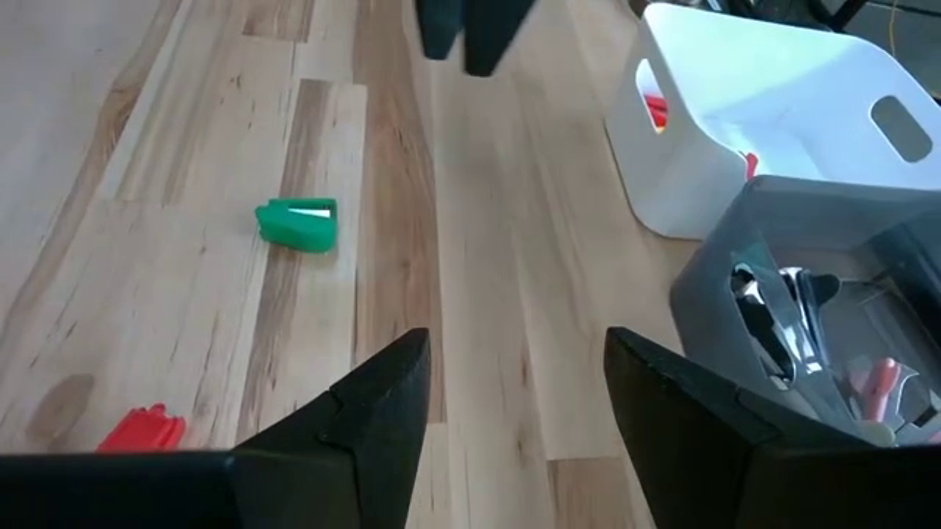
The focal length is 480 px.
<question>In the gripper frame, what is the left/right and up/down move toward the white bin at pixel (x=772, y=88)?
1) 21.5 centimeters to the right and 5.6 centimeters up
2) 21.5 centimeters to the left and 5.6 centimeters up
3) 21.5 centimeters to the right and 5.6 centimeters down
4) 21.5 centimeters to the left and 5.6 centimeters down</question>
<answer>1) 21.5 centimeters to the right and 5.6 centimeters up</answer>
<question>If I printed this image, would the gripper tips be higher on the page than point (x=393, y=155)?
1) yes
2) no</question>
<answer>2) no</answer>
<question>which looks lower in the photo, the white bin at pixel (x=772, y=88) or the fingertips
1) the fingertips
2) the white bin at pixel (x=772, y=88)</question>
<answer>1) the fingertips</answer>
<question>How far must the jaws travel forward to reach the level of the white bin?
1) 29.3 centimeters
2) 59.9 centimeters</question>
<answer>1) 29.3 centimeters</answer>
